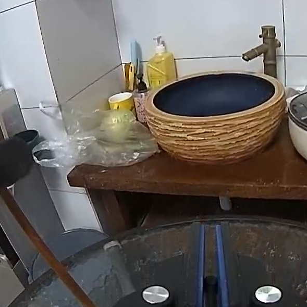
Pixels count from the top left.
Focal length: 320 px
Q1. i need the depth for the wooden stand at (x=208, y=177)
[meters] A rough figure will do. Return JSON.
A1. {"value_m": 0.77}

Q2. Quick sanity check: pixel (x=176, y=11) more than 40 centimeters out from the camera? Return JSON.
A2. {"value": true}

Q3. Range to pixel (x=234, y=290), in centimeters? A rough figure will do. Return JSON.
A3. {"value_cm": 8}

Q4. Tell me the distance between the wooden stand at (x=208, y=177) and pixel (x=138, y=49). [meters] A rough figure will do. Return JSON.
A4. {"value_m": 0.60}

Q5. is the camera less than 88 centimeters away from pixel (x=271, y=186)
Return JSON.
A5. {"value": true}

